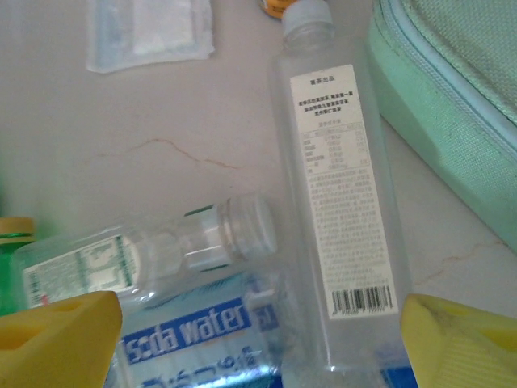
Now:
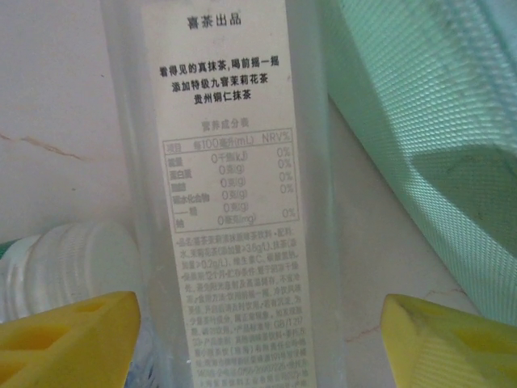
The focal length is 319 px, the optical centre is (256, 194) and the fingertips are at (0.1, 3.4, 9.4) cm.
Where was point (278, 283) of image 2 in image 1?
[361, 198]
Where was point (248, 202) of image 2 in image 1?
[343, 157]
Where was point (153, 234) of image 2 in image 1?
[296, 179]
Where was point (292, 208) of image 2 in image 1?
[365, 159]
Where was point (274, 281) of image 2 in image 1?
[359, 197]
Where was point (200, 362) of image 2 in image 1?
[323, 244]
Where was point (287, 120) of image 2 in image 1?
[359, 118]
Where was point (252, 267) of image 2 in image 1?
[347, 190]
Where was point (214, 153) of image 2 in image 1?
[325, 136]
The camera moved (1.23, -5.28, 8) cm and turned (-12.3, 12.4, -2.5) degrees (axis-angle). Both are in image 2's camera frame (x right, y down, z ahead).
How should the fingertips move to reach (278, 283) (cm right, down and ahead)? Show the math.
Match in image 1: (361, 198)
Lens distortion: small
Without the rotation = (361, 198) rotated by (12.3, -12.4, 2.5) degrees = (291, 133)
Parallax in y = 133 − 283 = -150 px
Pixels from centre = 133 − 194 = -61 px
Depth = (focal length × move down − pixels from centre × move ahead) ÷ parallax = (319 × (-5.28) − (-61) × 8) ÷ (-150) = (-1684.32 − (-488)) ÷ (-150) = -1196.32 ÷ (-150) = 8.0 cm
Right of the camera = (x − centre x) × depth ÷ focal length = (278 − 256) × 8.0 ÷ 319 = 0.6 cm
Down from the camera = (y − centre y) × depth ÷ focal length = (283 − 194) × 8.0 ÷ 319 = 2.2 cm
Offset = (right, down, depth) − fingertips = (0.6, 2.2, 8.0) − (0.1, 3.4, 9.4) = (0.5, -1.2, -1.4) cm
Would closing now pinch that exact spot? maybe
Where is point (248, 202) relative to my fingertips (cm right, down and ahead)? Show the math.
Match in image 1: (343, 157)
Lens distortion: small
Without the rotation = (343, 157) rotated by (12.3, -12.4, 2.5) degrees = (277, 90)
Parallax in y = 90 − 202 = -112 px
Pixels from centre = 90 − 194 = -104 px
Depth = (focal length × move down − pixels from centre × move ahead) ÷ parallax = (319 × (-5.28) − (-104) × 8) ÷ (-112) = (-1684.32 − (-832)) ÷ (-112) = -852.32 ÷ (-112) = 7.6 cm
Right of the camera = (x − centre x) × depth ÷ focal length = (248 − 256) × 7.6 ÷ 319 = -0.2 cm
Down from the camera = (y − centre y) × depth ÷ focal length = (202 − 194) × 7.6 ÷ 319 = 0.2 cm
Offset = (right, down, depth) − fingertips = (-0.2, 0.2, 7.6) − (0.1, 3.4, 9.4) = (-0.3, -3.2, -1.8) cm
Would closing now pinch that exact spot? no
